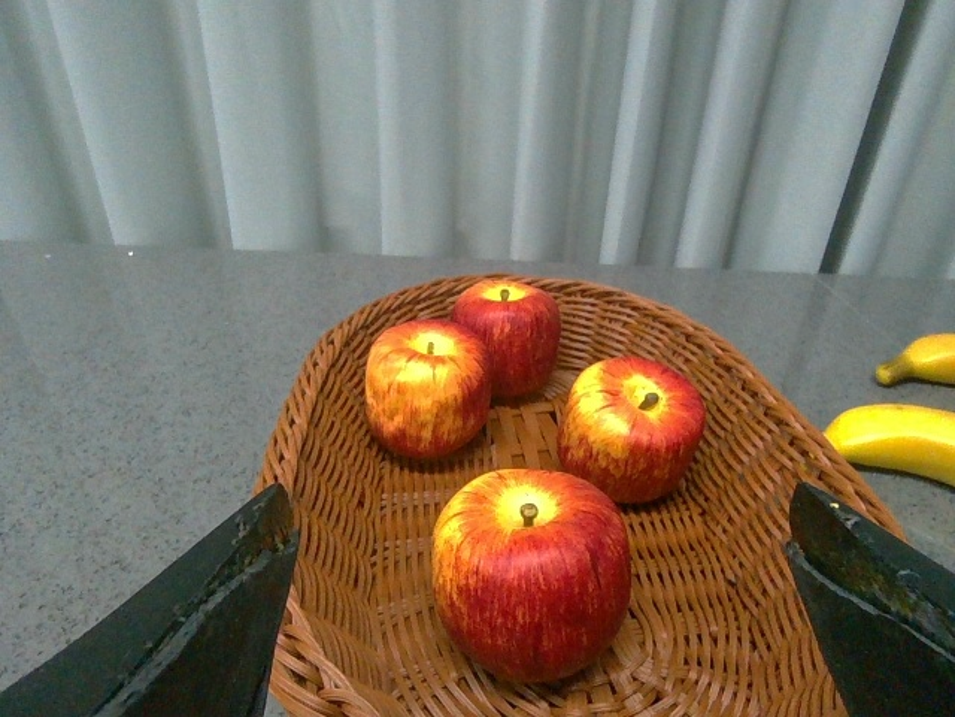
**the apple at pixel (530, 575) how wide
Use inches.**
2.7 inches

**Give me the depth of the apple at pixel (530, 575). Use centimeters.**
Depth: 19.0 centimeters.

